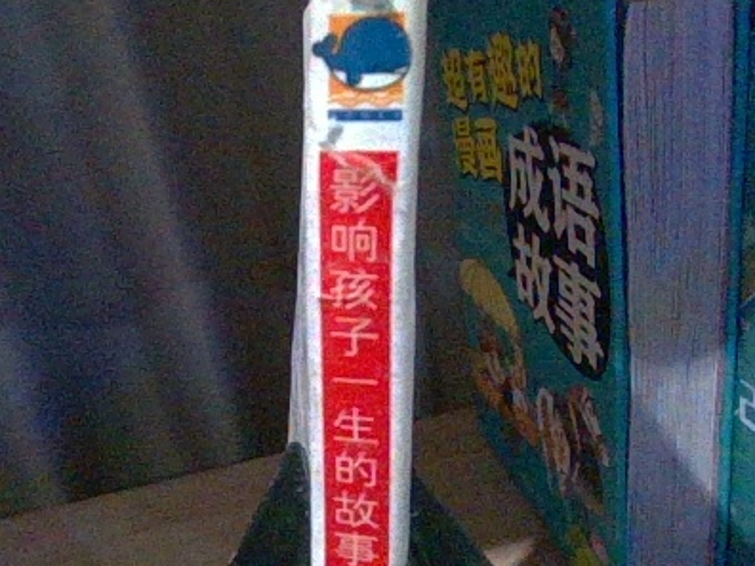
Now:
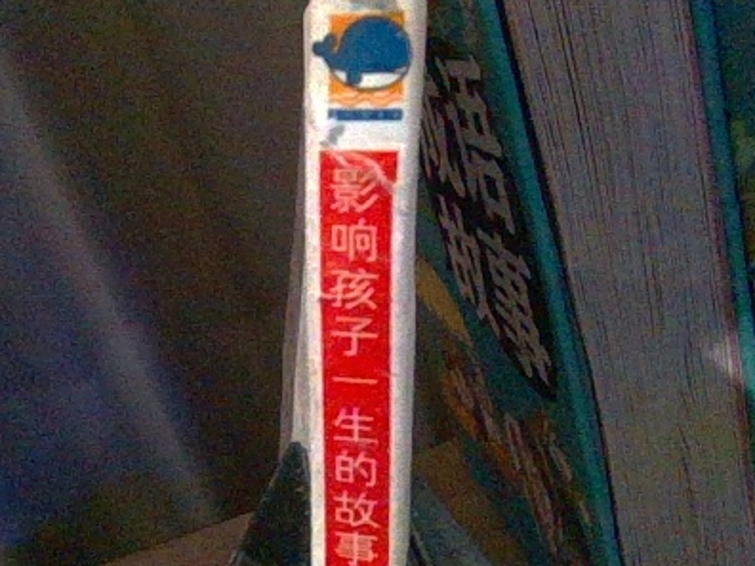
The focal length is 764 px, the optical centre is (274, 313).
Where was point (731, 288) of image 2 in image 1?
[725, 319]
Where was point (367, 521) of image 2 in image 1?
moved
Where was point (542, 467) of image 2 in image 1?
[569, 427]
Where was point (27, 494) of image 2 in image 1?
[80, 418]
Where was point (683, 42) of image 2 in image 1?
[723, 164]
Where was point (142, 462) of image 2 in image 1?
[183, 400]
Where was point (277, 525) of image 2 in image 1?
on the gripper
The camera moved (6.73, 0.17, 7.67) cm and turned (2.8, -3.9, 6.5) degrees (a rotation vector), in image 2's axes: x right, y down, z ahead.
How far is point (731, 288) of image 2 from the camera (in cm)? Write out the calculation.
In image 1: (725, 319)
Lens distortion: small
With the camera's turn undone = (725, 319) rotated by (-2.8, 3.9, -6.5) degrees = (798, 301)
Shift in x = 798 - 731 = 67 px
Pixels from centre = 798 - 274 = 524 px
Depth = (focal length * move right - pixels from centre * move ahead) / shift = (764 * 6.73 - 524 * 7.67) / 67 = (5141.72 - 4019.08) / 67 = 1122.64 / 67 = 16.8 cm
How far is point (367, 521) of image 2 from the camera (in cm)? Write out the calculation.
In image 1: it moved, so can't triangulate
Depth ~ 6.8 cm
